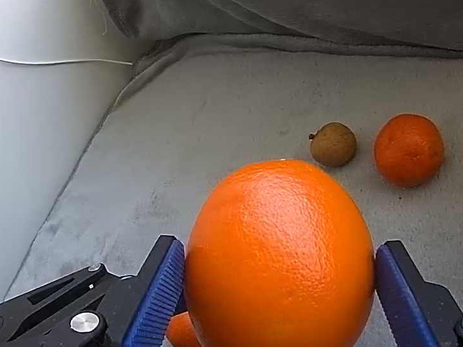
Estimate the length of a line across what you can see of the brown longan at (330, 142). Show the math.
Physical span ≈ 2.7 cm
Edge pixels: (320, 128), (346, 163)
Span in the image = √((346 - 320)² + (163 - 128)²) = 44 px
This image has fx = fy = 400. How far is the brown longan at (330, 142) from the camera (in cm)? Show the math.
Depth = focal length · physical span / span in the image = 400 · 2.7 / 44 = 24.5 cm
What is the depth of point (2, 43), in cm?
36.3
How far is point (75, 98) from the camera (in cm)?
44.5
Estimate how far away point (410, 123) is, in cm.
20.4
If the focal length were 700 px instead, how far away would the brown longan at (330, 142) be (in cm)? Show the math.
Depth = focal length · physical span / span in the image = 700 · 2.7 / 44 = 43.0 cm
